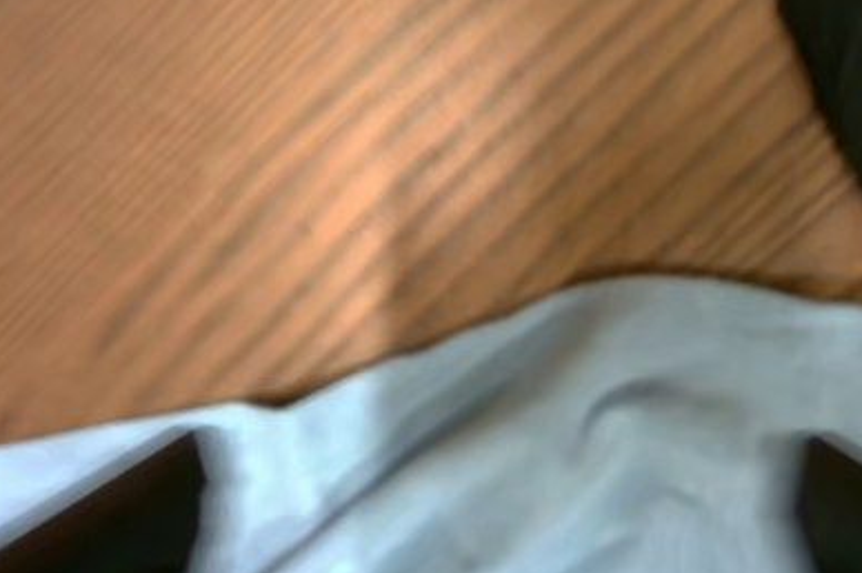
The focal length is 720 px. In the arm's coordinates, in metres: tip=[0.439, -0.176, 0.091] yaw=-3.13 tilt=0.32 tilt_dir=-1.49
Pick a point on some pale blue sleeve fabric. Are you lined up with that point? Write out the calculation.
Pale blue sleeve fabric: at (543, 463)
Where the gripper would land: (510, 293)
Error right in the image ~ 0.009 m
Error up in the image ~ -0.046 m
Image right, in the arm's axes = (cos(yaw), sin(yaw)) = (cos(-3.13), sin(-3.13)) = (-1.000, -0.012)
Image up, in the arm's axes = (-sin(yaw), cos(yaw)) = (0.012, -1.000)
Move = error right * image right + error up * image up = 0.009 * (-1.000, -0.012) + (-0.046) * (0.012, -1.000) = (-0.010, 0.046) m
New position = tip + move = (0.439, -0.176) + (-0.010, 0.046) = (0.429, -0.130) m
Distance to move = sqrt((-0.010)**2 + 0.046**2) = 0.047 m
Lined up (within 0.02 m)? 0.047 >= 0.02, so no
